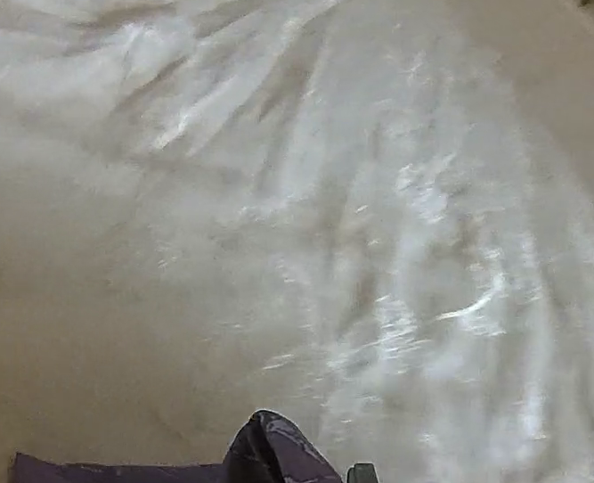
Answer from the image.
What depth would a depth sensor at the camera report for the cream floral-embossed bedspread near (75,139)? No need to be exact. Approx. 310 mm.
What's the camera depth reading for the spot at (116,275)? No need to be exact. Approx. 290 mm.
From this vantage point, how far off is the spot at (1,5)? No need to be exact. Approx. 304 mm.
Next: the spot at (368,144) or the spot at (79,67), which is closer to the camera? The spot at (79,67).
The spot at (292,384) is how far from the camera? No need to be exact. Approx. 314 mm.
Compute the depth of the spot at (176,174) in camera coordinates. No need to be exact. Approx. 339 mm.
